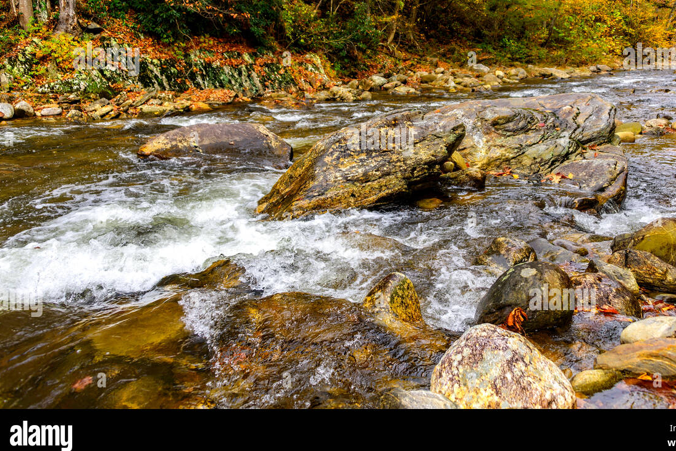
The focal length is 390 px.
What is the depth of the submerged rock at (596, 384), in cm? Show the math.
Edges: (574, 390), (620, 373)
True span ~ 29.6 cm
Span in the image = sqrt((620 - 574)**2 + (390 - 373)**2) = 49 px
Distance = focal length * true span / span in the image = 390 * 29.6 / 49 = 235.6 cm
